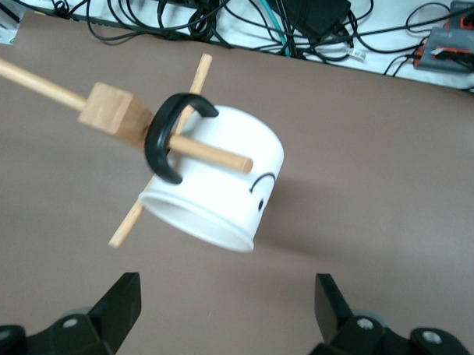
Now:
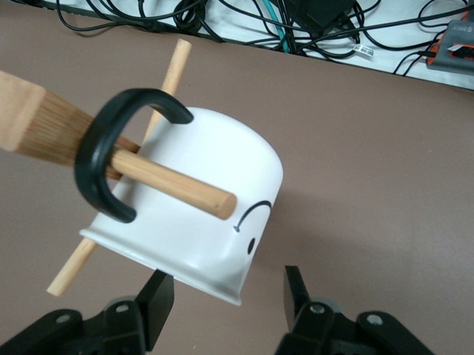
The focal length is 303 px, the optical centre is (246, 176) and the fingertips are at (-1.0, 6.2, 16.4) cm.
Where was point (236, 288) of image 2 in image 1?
[250, 232]
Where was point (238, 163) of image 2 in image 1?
[250, 145]
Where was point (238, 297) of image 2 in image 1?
[251, 241]
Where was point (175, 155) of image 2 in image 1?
[207, 138]
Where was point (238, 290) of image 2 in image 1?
[252, 236]
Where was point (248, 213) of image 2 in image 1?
[258, 180]
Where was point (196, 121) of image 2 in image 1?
[221, 115]
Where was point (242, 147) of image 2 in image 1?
[253, 133]
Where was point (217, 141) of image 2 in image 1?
[236, 129]
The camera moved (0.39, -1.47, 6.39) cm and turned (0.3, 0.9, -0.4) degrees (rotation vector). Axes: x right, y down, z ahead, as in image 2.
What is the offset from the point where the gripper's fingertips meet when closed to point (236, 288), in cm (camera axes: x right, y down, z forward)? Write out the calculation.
Match in image 1: (250, 232)
Lens distortion: small
With the camera's turn undone = (250, 232) rotated by (-0.3, -0.9, 0.4) degrees = (245, 234)
Shift in y = 234 - 288 = -54 px
Pixels from centre = 234 - 176 = 58 px
Depth = (focal length × move down - pixels from centre × move ahead) / shift = (303 × (-1.47) - 58 × 6.39) / (-54) = (-445.41 - 370.62) / (-54) = -816.03 / (-54) = 15.1 cm
Right of the camera = (x - centre x) × depth / focal length = (236 - 246) × 15.1 / 303 = -0.5 cm
Down from the camera = (y - centre y) × depth / focal length = (288 - 176) × 15.1 / 303 = 5.6 cm
Offset = (right, down, depth) - fingertips = (-0.5, 5.6, 15.1) - (-1.0, 6.2, 16.4) = (0.5, -0.6, -1.3) cm
Between the fingers? yes
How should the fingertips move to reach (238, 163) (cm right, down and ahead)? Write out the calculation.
Match in image 1: (250, 145)
Lens distortion: small
With the camera's turn undone = (250, 145) rotated by (-0.3, -0.9, 0.4) degrees = (245, 147)
Shift in y = 147 - 163 = -16 px
Pixels from centre = 147 - 176 = -29 px
Depth = (focal length × move down - pixels from centre × move ahead) / shift = (303 × (-1.47) - (-29) × 6.39) / (-16) = (-445.41 - (-185.31)) / (-16) = -260.1 / (-16) = 16.3 cm
Right of the camera = (x - centre x) × depth / focal length = (238 - 246) × 16.3 / 303 = -0.4 cm
Down from the camera = (y - centre y) × depth / focal length = (163 - 176) × 16.3 / 303 = -0.7 cm
Offset = (right, down, depth) - fingertips = (-0.4, -0.7, 16.3) - (-1.0, 6.2, 16.4) = (0.6, -6.9, -0.1) cm
Between the fingers? no
